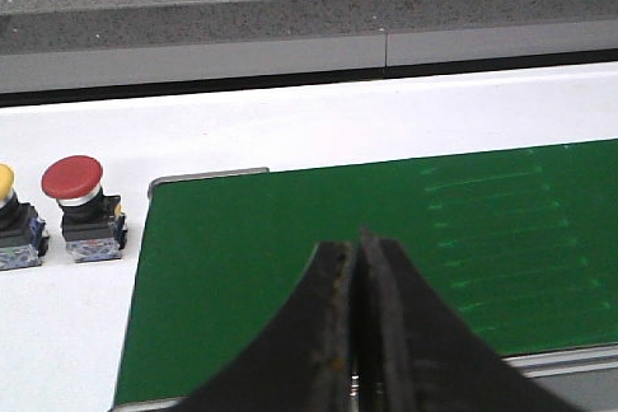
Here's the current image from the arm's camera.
Please tell me the depth of the red button as seen from the camera. In millimetres, please. No need to be exact.
=> 414 mm
Tell me if the red button would slide into a 71 mm opening without touching the sides.
=> yes
